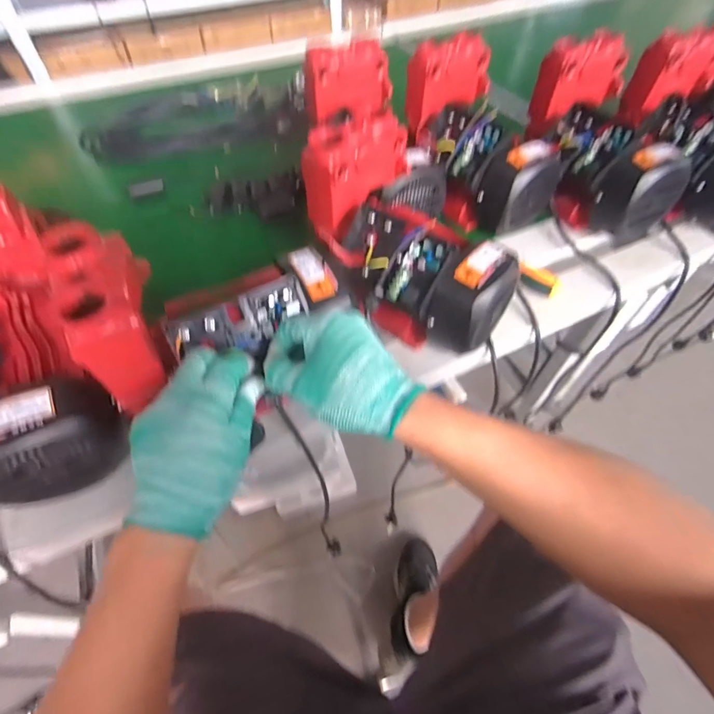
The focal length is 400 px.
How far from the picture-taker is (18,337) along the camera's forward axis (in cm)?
37.0

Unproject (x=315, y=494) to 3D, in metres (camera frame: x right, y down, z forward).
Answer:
(-0.110, 0.360, 1.049)

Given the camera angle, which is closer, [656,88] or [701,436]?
[656,88]

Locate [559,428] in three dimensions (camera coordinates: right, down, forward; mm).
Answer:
(506, 180, 998)

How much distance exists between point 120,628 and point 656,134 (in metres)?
0.905

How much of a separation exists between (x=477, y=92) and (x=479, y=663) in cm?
76.9

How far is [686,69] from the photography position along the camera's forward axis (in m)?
0.605

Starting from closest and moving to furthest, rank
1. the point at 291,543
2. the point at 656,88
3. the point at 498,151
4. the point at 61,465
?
1. the point at 61,465
2. the point at 498,151
3. the point at 656,88
4. the point at 291,543

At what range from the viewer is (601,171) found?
55.3 centimetres

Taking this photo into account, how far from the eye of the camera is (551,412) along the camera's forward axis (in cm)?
122.8

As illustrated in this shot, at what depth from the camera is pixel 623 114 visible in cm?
65.6

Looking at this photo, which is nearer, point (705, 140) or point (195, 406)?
point (195, 406)

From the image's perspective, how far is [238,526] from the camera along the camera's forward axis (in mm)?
1062

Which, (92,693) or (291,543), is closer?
(92,693)

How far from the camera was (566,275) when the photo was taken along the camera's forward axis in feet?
1.938

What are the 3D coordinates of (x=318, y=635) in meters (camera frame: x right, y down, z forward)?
(-0.087, 0.637, 0.912)

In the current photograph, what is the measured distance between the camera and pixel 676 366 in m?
1.285

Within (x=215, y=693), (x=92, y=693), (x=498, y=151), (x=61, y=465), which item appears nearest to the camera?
(x=92, y=693)

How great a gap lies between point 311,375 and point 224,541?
3.083ft

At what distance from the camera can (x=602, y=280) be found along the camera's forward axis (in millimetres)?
571

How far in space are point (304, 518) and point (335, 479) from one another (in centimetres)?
12.4

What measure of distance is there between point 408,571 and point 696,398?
109.8cm

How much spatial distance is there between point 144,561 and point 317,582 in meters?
0.806
